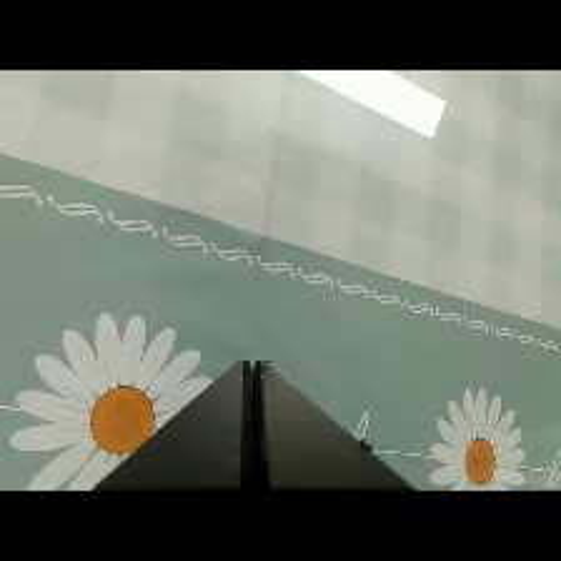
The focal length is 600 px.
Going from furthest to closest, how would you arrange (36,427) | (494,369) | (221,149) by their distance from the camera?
1. (494,369)
2. (221,149)
3. (36,427)

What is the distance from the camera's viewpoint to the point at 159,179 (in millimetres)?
371

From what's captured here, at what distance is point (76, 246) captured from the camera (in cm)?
33.8

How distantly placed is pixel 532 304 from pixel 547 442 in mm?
128

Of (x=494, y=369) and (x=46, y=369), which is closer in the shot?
(x=46, y=369)

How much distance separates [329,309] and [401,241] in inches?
3.72

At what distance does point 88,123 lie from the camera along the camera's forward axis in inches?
13.77

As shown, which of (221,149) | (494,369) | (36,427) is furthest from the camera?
(494,369)

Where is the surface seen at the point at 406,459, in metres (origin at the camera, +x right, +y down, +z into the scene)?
(0.111, 0.129, 0.457)

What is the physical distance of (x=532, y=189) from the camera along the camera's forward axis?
0.58m

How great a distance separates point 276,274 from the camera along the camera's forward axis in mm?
411

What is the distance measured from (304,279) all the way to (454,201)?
0.18 metres

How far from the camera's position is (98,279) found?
0.34 metres

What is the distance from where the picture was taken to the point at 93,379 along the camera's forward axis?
33.4 centimetres

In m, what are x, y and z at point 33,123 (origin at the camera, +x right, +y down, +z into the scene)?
(-0.126, -0.092, 0.333)

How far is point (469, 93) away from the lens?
547mm

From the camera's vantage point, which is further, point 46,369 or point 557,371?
point 557,371

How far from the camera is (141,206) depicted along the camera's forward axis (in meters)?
0.36

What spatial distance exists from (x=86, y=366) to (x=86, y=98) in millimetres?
155

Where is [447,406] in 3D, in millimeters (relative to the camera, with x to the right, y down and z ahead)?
(151, 95, 489)

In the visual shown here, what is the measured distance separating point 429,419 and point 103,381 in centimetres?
26.6

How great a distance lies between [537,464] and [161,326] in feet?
1.26

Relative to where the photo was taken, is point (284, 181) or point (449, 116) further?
point (449, 116)
